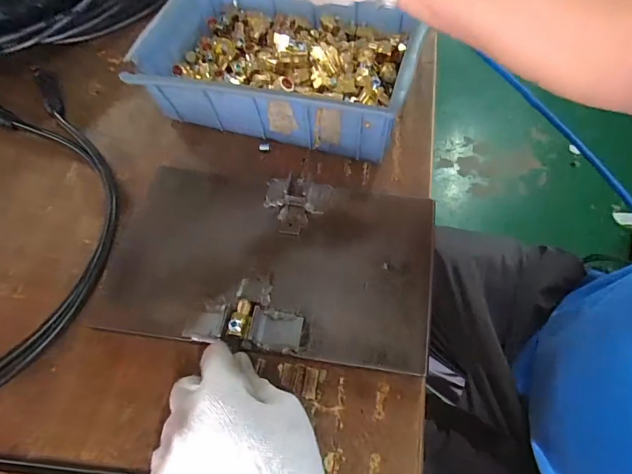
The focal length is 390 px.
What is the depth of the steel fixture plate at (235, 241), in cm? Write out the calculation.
Edges: (114, 247), (430, 292)
Real size ~ 29.9 cm
Apparent size = sqrt((430 - 114)**2 + (292 - 247)**2) = 319 px
Distance from the camera = focal length * real size / apparent size = 390 * 29.9 / 319 = 36.6 cm
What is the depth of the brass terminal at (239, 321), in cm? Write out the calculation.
Edges: (244, 298), (236, 336)
Real size ~ 3.2 cm
Apparent size = sqrt((244 - 236)**2 + (336 - 298)**2) = 39 px
Distance from the camera = focal length * real size / apparent size = 390 * 3.2 / 39 = 32.0 cm
